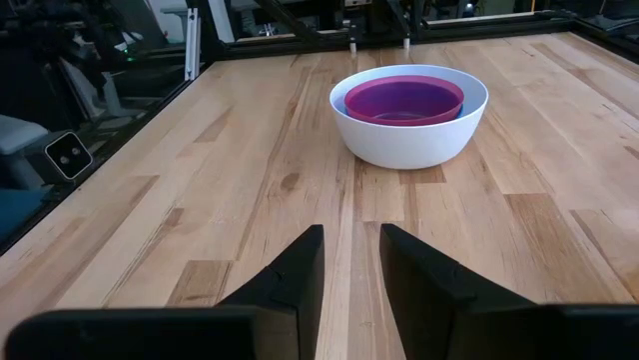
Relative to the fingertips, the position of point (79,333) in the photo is lower.
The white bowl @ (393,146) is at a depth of 29.9 cm.
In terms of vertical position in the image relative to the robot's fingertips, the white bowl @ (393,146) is further up.
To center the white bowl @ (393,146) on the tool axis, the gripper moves 5.3 cm right and 2.0 cm down.
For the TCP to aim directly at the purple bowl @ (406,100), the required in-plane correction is 8.7 cm right and 0.9 cm up.
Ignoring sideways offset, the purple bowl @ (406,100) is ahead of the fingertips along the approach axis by 29.5 cm.
